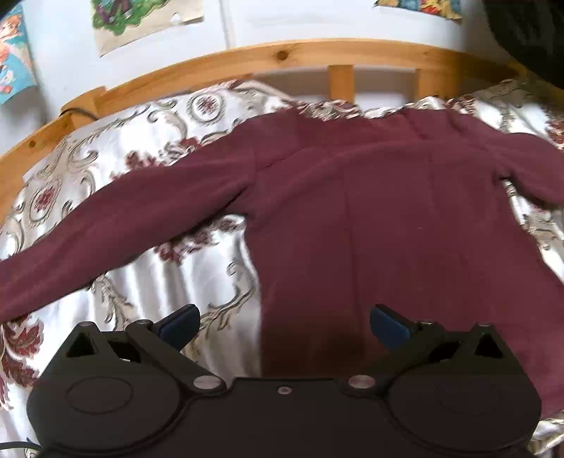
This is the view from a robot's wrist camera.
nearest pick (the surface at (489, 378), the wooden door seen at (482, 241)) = Not found
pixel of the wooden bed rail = (282, 58)
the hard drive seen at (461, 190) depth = No hard drive in this image
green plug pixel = Not in this picture
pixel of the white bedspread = (158, 282)
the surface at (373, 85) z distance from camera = 436 mm
